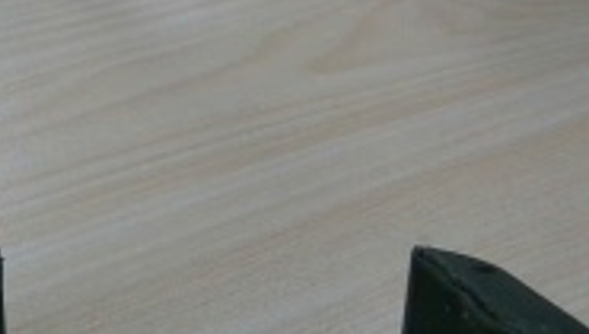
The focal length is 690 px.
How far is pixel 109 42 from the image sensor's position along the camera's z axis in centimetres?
22.9

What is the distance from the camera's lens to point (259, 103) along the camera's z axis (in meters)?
0.22

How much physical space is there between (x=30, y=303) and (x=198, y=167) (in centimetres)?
6.3

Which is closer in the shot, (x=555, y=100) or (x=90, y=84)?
(x=90, y=84)

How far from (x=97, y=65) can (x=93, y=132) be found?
3.5cm

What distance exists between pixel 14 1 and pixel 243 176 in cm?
11.9

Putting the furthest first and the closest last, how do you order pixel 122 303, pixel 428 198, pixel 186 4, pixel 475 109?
pixel 186 4, pixel 475 109, pixel 428 198, pixel 122 303

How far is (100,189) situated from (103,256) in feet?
0.08

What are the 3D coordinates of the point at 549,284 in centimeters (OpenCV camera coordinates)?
(5.9, 2.9, 17.8)

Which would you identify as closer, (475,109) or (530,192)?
(530,192)

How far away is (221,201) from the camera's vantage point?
0.18 metres

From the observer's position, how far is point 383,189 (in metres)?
0.20

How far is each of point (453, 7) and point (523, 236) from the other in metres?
0.12

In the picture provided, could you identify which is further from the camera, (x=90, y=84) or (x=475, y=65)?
(x=475, y=65)

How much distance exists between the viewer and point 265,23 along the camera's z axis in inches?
10.02

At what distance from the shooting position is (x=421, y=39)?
263 mm

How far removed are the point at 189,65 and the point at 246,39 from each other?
27 millimetres

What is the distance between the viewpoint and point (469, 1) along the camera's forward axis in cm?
29.3

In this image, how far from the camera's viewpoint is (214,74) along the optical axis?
0.22 meters

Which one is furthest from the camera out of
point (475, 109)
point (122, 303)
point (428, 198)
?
point (475, 109)

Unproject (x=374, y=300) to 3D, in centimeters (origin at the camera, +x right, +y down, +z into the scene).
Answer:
(1.7, 3.1, 16.3)

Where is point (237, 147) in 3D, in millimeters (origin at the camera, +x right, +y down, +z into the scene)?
(-17, -5, 197)

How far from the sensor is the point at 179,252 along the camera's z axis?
16.2cm
